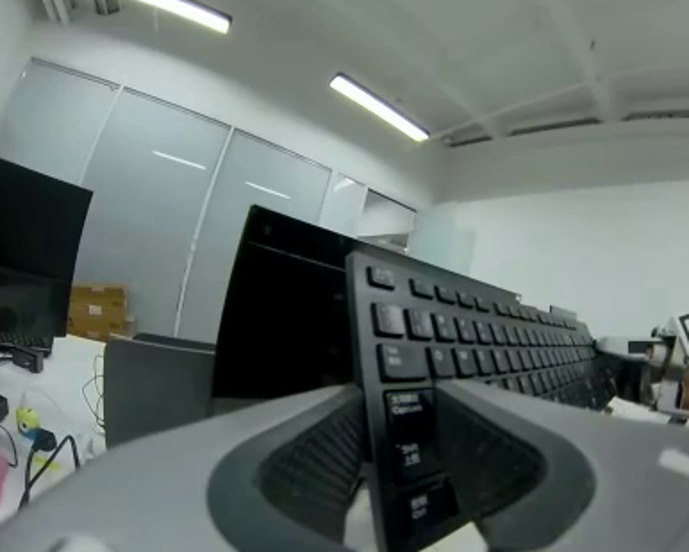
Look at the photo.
What's the camera's distance to point <570, 120>?
Options: 18 feet | 11 feet | 7 feet
7 feet
What's the camera's distance to point <152, 145>?
Options: 5 feet | 7 feet
7 feet
What's the camera's distance to point <531, 165>?
Options: 8 feet | 14 feet
8 feet
What's the camera's distance to point <568, 188>?
Options: 5 feet | 7 feet | 2 feet | 3 feet
7 feet
What's the camera's distance to point <250, 47>?
Options: 8 feet | 5 feet | 11 feet
8 feet
What's the camera's distance to point <436, 52>?
Options: 14 feet | 3 feet | 7 feet
7 feet
How far is it from point <570, 120> over to the keyboard located at <411, 429>?
Options: 6 feet | 9 feet | 18 feet | 13 feet
13 feet
